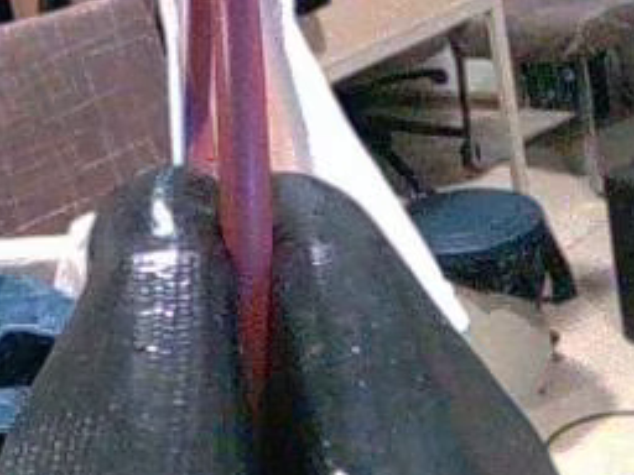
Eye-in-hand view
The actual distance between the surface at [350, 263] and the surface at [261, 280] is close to 0.7 centimeters.
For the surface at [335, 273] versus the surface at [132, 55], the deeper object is the surface at [132, 55].
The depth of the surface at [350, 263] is 7.7 centimeters.
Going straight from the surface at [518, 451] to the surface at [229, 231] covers 2.6 centimeters.
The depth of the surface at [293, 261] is 7.8 centimeters.
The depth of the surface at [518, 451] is 6.9 centimeters.
